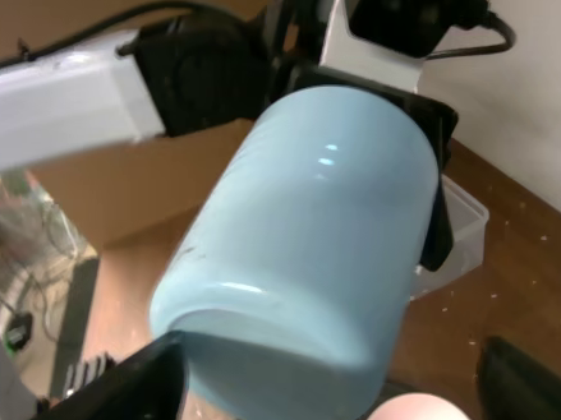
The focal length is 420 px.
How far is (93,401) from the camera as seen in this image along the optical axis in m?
0.07

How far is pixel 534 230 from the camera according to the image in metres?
0.60

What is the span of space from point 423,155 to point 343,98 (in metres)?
0.03

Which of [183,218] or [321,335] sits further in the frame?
[183,218]

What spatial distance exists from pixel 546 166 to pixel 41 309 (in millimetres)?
2429

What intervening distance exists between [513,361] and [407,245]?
3.9cm

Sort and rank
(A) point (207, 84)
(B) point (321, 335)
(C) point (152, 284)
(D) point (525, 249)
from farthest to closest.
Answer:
(C) point (152, 284), (D) point (525, 249), (A) point (207, 84), (B) point (321, 335)

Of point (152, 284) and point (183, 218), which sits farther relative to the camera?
point (183, 218)

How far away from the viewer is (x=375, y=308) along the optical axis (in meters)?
0.09

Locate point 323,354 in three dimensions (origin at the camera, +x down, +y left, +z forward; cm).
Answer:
(3.0, -0.9, 8.6)

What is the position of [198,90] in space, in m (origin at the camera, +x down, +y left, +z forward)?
(-0.071, 0.047, 0.249)

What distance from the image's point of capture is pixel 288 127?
0.12 metres

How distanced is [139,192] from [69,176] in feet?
0.44

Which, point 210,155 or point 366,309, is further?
point 210,155

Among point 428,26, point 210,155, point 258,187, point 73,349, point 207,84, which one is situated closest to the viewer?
point 258,187

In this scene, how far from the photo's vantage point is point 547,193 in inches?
24.64

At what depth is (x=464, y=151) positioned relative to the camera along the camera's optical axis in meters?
0.81

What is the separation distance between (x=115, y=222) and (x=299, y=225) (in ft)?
3.07

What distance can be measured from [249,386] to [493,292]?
0.54m

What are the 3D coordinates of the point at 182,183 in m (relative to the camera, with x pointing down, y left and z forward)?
(-0.060, 0.213, 0.943)

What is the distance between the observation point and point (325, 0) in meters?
0.24

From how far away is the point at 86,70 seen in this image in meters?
0.24

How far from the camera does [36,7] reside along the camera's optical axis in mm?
683
